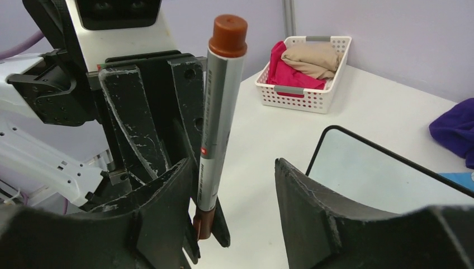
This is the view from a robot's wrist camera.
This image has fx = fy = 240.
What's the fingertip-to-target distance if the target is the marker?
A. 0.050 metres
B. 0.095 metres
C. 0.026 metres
B. 0.095 metres
